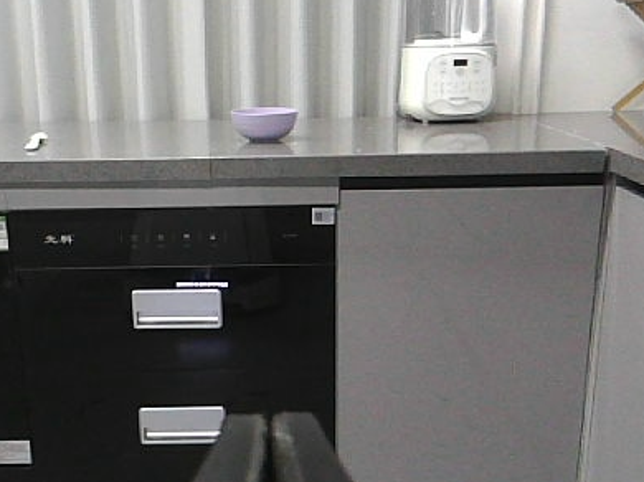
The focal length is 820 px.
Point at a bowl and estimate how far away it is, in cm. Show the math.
Pixel: (263, 122)
Opposite edges: (233, 124), (293, 124)
Apparent size = 293 - 233 = 60 px
Physical size ≈ 11.2 cm
Distance from the camera = focal length × physical size / apparent size = 820 × 11.2 / 60 = 153.1 cm
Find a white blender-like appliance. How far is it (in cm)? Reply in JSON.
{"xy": [449, 43], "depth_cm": 176.1}
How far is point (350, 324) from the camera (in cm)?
149.0
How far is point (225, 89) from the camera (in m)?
2.014
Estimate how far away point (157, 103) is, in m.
2.016
